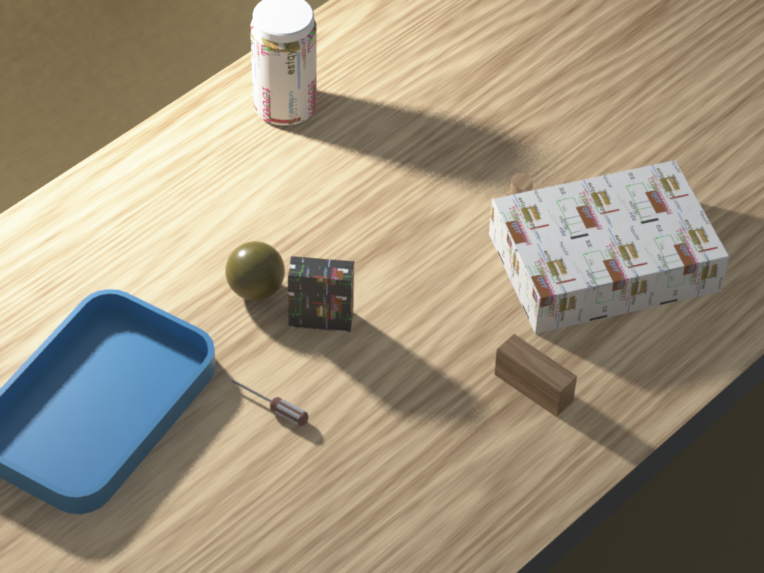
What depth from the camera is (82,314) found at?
2340 mm

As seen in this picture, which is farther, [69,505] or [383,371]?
[383,371]

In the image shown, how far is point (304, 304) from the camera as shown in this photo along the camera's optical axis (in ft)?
7.637

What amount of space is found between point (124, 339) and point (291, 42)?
405 mm

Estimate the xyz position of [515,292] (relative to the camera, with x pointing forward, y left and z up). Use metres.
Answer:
(2.400, -0.151, -0.006)

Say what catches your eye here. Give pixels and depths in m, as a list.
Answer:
- tray [98, 398]: 2.285 m
- box [320, 293]: 2.312 m

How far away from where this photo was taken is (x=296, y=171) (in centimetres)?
251.9

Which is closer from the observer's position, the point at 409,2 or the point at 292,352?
the point at 292,352

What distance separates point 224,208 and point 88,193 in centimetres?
16.2

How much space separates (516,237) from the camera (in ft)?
7.789

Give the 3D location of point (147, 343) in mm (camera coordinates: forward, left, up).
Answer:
(2337, 258, -63)

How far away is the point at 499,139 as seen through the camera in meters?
2.561

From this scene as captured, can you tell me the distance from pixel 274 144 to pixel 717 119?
0.540m

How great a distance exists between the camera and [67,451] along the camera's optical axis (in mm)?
2238

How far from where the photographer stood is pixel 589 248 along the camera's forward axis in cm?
236.5

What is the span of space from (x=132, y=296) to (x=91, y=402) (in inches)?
5.32

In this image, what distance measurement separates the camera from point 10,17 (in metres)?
3.933
